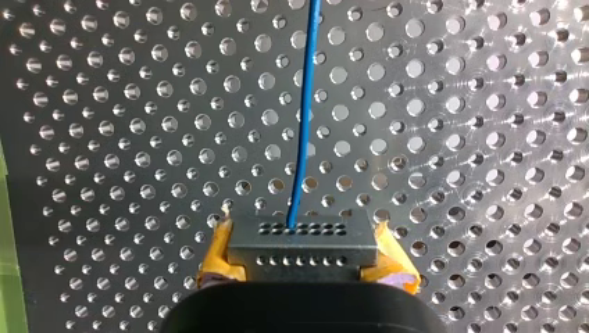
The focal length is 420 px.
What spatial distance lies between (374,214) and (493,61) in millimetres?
101

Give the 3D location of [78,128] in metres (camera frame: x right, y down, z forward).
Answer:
(-0.132, -0.030, 0.255)

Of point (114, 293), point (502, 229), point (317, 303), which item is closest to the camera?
point (317, 303)

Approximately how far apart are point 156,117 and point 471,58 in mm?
177

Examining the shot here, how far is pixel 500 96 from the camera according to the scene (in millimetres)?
218

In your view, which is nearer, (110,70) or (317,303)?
(317,303)

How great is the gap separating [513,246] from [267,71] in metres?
0.167

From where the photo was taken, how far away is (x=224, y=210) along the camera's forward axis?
0.252 metres

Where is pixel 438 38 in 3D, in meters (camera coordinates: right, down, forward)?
(0.073, -0.072, 0.216)

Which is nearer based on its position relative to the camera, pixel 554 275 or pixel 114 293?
pixel 554 275

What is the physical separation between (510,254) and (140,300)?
0.744 ft

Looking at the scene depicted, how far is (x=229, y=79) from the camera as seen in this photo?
9.28 inches

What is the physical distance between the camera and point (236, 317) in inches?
2.99

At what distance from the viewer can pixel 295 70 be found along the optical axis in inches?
9.03

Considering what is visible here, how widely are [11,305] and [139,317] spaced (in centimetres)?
9.4

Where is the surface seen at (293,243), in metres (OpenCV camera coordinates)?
(-0.001, 0.018, 0.113)

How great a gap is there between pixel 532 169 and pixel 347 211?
10.1 cm

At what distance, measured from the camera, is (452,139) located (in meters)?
0.226

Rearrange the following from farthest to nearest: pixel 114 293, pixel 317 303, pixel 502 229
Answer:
pixel 114 293
pixel 502 229
pixel 317 303

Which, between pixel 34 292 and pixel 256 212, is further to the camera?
pixel 34 292

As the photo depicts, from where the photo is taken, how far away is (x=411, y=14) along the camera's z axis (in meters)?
0.215

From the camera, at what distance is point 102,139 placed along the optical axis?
253mm

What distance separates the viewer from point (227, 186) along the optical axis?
9.79 inches
